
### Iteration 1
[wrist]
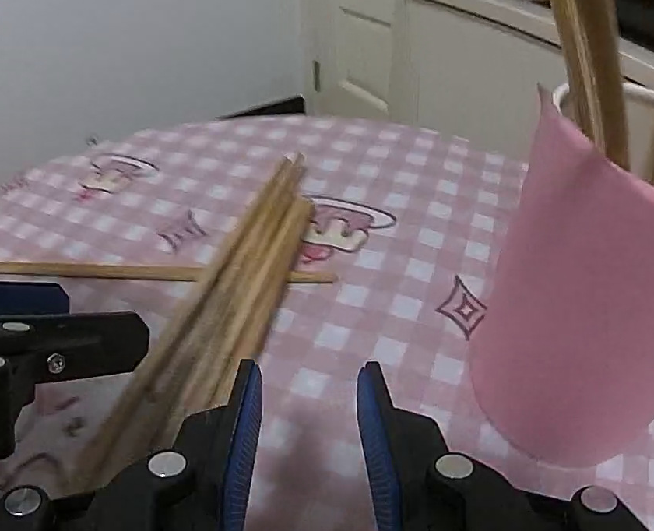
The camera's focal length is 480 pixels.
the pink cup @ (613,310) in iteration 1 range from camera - 102mm

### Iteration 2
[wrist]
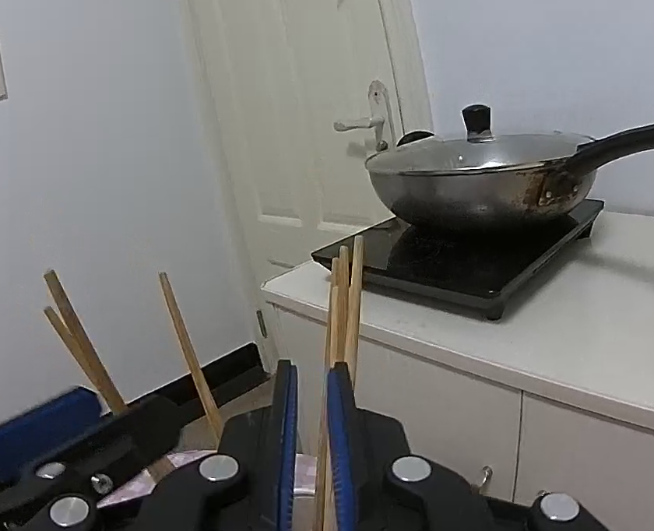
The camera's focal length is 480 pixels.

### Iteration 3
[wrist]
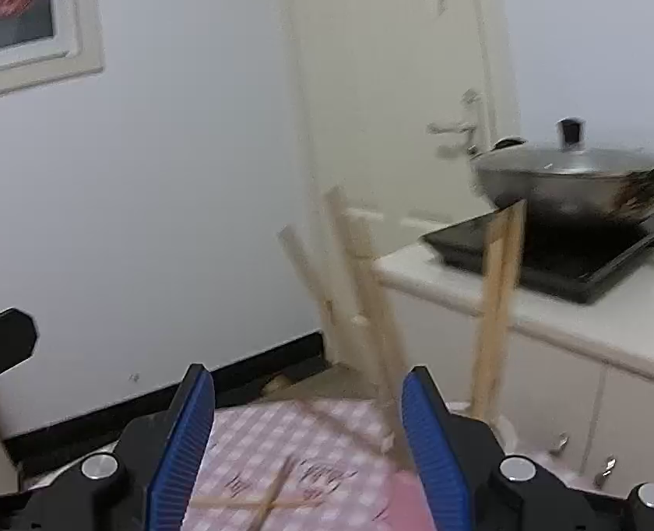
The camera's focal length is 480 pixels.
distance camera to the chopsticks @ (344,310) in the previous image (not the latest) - 237mm
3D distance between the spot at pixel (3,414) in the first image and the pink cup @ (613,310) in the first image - 132mm
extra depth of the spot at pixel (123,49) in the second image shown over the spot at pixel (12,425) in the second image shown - 1292mm
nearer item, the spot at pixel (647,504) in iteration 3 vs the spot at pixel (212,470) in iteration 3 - the spot at pixel (647,504) in iteration 3
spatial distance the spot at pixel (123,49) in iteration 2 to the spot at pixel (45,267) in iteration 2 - 784mm
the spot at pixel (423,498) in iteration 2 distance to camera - 73mm
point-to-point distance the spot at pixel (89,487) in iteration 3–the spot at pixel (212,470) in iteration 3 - 397mm
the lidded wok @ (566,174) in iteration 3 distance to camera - 529mm
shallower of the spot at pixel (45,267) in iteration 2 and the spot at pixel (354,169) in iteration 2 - the spot at pixel (354,169) in iteration 2
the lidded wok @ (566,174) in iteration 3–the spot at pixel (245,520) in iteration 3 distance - 512mm
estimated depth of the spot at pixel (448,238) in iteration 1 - 234mm
